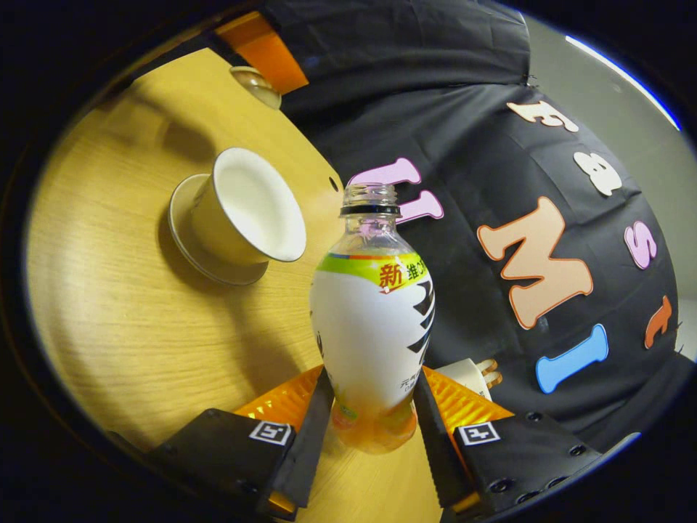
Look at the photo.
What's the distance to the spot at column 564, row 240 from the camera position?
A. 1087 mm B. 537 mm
B
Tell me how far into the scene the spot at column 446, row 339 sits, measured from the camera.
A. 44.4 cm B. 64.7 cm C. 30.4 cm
B
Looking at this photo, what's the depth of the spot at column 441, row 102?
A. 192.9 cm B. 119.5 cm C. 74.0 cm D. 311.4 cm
C
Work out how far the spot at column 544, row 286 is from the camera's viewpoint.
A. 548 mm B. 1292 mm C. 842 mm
A
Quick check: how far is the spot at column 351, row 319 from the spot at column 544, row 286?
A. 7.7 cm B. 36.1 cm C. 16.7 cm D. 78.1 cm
D
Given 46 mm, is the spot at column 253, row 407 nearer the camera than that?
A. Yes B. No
B
